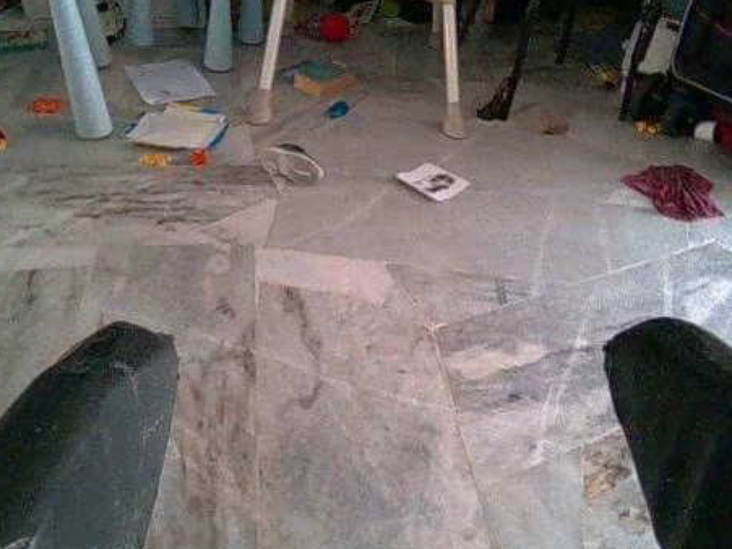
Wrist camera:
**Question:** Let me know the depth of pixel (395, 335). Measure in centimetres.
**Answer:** Around 115.6 cm

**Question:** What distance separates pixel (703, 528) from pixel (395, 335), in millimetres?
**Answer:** Around 1081 mm

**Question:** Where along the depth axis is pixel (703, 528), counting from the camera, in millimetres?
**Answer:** Around 78 mm

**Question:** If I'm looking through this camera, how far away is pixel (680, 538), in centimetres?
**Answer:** Around 8.3 cm

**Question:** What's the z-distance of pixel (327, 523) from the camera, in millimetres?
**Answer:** Around 873 mm

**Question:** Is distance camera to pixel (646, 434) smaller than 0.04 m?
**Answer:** No

